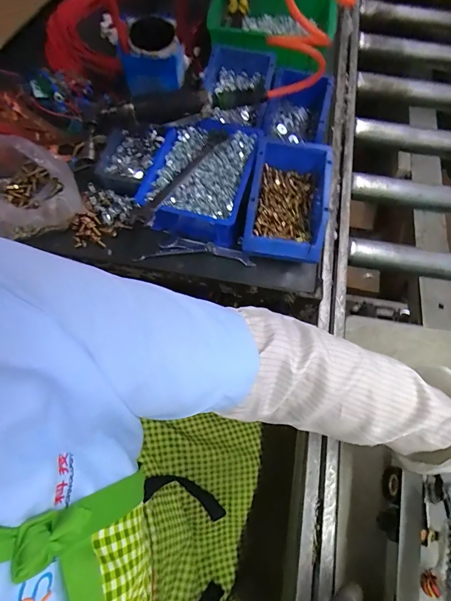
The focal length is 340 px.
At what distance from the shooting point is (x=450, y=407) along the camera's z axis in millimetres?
282

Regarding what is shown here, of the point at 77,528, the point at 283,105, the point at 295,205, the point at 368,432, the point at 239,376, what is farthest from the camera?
the point at 283,105

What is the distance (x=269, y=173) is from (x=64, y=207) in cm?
30.8

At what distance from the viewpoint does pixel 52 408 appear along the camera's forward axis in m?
0.172

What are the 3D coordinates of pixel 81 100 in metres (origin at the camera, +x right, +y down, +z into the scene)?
(-0.243, -0.339, 0.595)

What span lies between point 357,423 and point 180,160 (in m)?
0.440

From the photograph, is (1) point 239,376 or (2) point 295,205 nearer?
(1) point 239,376

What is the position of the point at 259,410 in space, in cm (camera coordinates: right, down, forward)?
(2.9, 9.2, 28.2)

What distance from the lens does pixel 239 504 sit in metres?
0.524

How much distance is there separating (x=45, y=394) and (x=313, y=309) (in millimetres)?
416

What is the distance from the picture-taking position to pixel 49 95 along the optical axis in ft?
1.861

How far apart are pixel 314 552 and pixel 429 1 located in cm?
128.3

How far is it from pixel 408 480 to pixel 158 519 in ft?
0.962

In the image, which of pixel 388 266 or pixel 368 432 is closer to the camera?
pixel 368 432

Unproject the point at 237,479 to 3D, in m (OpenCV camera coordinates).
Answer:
(0.019, 0.280, 0.523)

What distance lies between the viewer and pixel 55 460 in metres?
0.189

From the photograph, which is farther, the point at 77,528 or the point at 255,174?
the point at 255,174

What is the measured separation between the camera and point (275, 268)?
1.676ft

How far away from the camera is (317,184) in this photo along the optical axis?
53.3 cm

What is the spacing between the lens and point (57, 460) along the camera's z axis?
0.624 ft

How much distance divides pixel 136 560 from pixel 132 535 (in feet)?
0.052

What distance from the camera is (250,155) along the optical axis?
53.4cm

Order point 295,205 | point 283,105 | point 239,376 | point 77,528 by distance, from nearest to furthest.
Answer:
point 77,528
point 239,376
point 295,205
point 283,105
